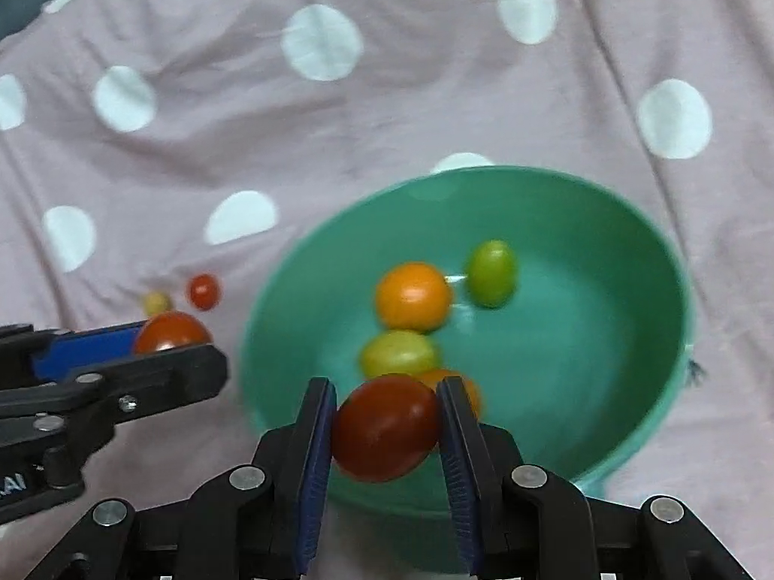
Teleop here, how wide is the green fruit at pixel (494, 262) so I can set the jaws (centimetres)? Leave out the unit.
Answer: 3.0
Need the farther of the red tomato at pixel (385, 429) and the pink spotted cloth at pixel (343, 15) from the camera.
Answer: pink spotted cloth
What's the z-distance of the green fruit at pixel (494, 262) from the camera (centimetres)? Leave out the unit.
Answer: 26.1
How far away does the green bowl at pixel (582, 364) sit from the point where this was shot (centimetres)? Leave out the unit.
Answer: 23.3
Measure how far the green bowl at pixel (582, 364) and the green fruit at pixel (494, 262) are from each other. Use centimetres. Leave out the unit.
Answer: 7.7
